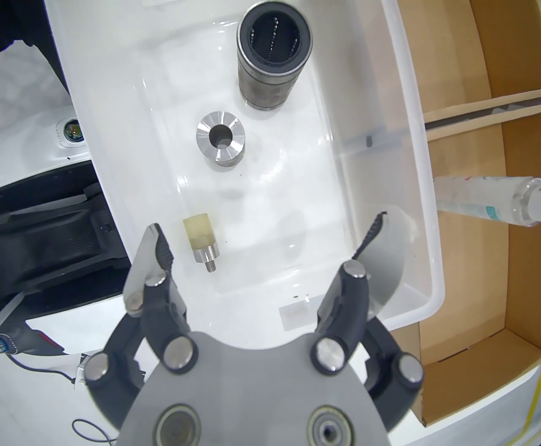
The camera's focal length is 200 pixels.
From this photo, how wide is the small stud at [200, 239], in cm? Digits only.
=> 2.6
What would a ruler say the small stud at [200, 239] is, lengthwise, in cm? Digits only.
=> 6.4
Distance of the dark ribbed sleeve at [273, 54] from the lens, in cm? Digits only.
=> 16.4
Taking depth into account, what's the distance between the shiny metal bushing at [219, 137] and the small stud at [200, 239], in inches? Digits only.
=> 4.1
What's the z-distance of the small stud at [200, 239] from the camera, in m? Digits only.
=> 0.209
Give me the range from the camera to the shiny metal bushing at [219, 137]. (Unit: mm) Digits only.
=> 169
